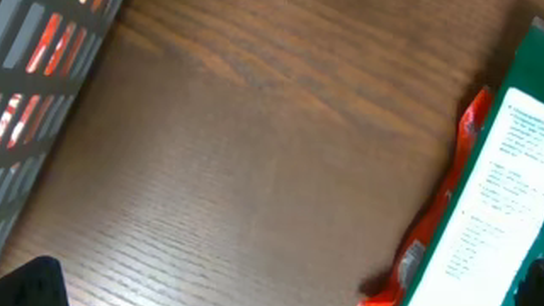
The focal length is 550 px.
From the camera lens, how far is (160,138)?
1.212ft

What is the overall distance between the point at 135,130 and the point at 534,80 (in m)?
0.254

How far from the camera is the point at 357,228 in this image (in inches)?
14.76

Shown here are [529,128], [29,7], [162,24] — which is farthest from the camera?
[162,24]

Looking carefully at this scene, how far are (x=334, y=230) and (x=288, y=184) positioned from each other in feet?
0.142

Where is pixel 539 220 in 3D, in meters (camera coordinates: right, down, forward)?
(0.158, 0.039, 0.327)

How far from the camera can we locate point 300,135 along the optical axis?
1.217 ft

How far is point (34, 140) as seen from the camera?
0.291 meters

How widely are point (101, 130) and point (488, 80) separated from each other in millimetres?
264

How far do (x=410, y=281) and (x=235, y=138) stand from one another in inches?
5.56

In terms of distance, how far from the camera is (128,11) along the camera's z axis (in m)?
0.364

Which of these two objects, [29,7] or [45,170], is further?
[45,170]

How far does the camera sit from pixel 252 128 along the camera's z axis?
0.370 meters

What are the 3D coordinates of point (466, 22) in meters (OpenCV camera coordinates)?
(0.134, -0.090, 0.369)

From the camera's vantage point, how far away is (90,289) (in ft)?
1.227

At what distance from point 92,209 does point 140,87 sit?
86 millimetres

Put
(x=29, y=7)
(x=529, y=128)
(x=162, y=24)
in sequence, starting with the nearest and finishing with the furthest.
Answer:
(x=29, y=7), (x=529, y=128), (x=162, y=24)

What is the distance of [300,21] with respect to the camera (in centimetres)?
36.7

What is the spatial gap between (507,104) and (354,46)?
0.105 metres

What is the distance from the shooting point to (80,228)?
0.372 meters

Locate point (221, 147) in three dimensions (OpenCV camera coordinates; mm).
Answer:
(-33, -5, 370)

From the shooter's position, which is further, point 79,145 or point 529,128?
point 79,145

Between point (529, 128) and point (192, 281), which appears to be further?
point (192, 281)
